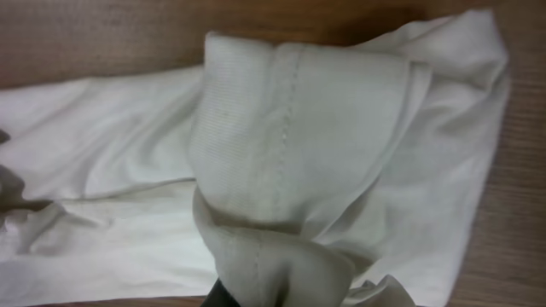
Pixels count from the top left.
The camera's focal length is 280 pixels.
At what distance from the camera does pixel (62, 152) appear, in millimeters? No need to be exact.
Roughly 160 millimetres
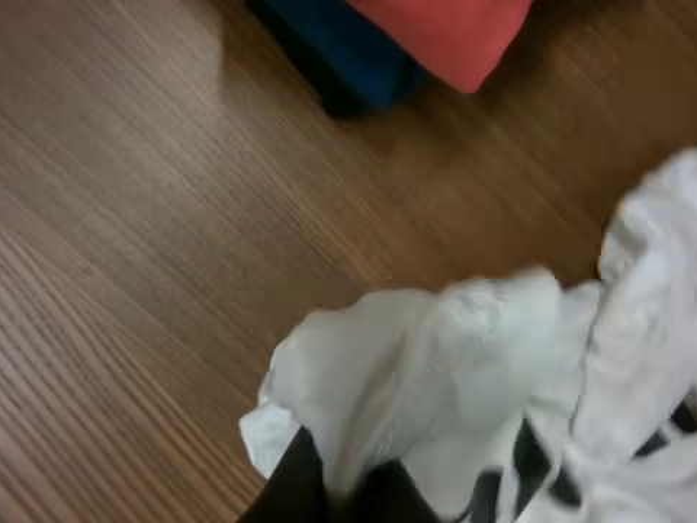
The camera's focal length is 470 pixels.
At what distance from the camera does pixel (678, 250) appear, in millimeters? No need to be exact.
Roughly 310 millimetres
